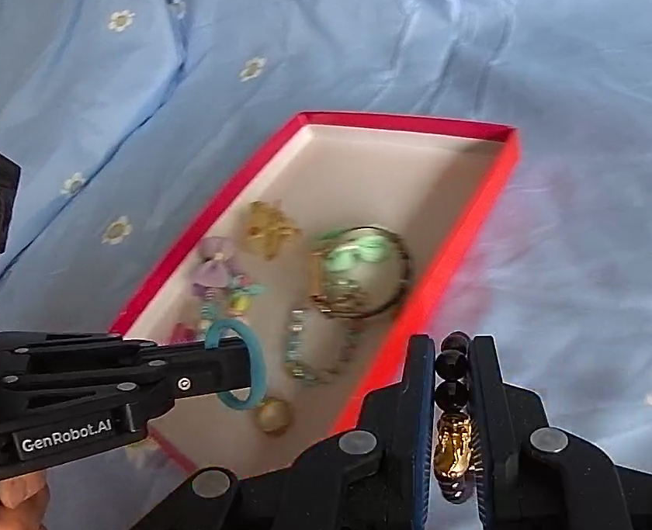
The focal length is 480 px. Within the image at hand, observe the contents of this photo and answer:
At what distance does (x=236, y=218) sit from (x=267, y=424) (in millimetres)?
194

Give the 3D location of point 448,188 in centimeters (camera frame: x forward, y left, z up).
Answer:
(32.2, -8.5, 5.4)

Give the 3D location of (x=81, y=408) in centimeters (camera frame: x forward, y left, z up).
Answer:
(13.8, 8.3, -4.7)

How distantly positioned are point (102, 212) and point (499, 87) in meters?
0.527

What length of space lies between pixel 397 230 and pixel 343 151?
0.395ft

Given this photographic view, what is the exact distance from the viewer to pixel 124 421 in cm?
14.9

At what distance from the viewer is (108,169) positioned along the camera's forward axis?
714mm

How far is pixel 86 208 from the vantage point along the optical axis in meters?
0.654

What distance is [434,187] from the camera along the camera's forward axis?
0.329m

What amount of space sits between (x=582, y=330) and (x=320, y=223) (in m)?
0.205

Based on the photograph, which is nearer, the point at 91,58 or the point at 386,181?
the point at 386,181

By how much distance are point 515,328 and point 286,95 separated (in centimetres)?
45.3

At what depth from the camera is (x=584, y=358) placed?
0.200 m

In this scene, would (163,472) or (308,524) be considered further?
(163,472)

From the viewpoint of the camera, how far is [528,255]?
0.258 metres

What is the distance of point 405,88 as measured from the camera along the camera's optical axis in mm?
482

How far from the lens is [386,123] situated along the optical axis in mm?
373

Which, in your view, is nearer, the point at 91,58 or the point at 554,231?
the point at 554,231

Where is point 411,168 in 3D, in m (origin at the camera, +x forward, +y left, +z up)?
(0.353, -0.064, 0.074)

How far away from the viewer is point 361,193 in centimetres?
35.9

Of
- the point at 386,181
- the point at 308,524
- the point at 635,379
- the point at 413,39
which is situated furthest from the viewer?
the point at 413,39

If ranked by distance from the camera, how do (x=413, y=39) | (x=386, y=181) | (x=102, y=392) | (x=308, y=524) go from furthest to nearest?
1. (x=413, y=39)
2. (x=386, y=181)
3. (x=102, y=392)
4. (x=308, y=524)

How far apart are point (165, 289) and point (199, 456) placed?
14.7cm
